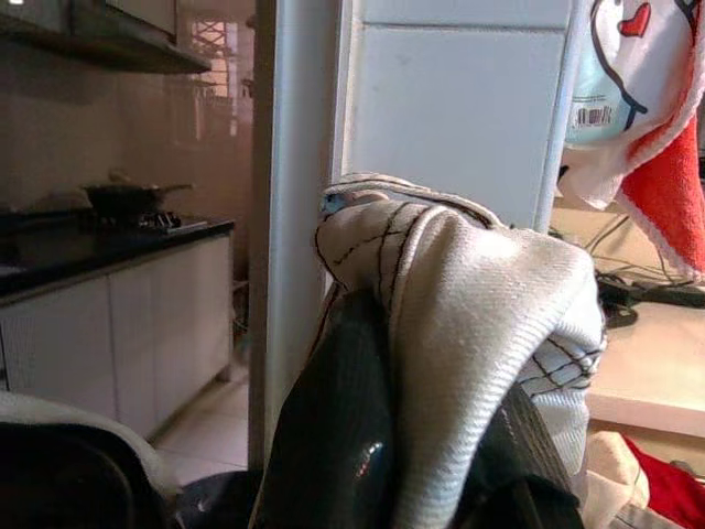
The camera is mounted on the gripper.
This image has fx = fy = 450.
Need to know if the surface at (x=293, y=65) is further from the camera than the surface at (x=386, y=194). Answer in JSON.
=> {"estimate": true}
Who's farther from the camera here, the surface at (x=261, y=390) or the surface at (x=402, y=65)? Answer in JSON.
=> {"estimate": "surface at (x=261, y=390)"}
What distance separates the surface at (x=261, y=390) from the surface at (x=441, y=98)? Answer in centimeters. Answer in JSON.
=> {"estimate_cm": 25.8}
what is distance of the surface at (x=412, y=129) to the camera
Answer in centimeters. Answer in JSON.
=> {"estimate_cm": 29.4}
